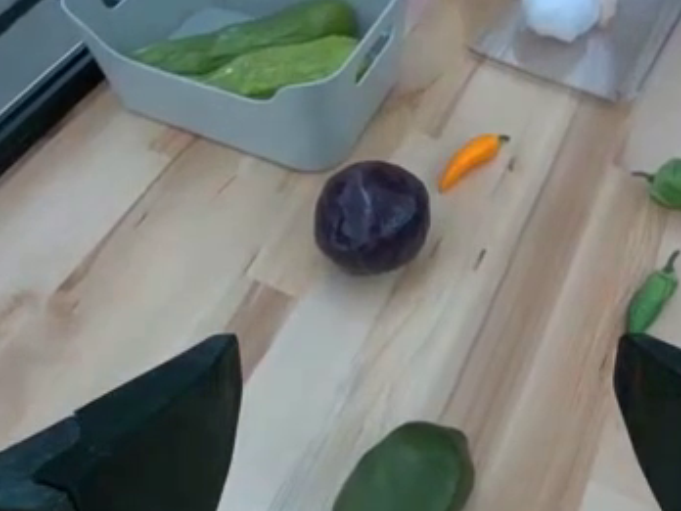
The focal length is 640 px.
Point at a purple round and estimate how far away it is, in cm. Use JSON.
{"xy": [372, 218], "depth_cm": 33.1}
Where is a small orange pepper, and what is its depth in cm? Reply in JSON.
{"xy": [472, 157], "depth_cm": 40.5}
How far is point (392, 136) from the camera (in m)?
0.432
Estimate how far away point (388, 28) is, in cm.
40.7
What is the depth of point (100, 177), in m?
0.417
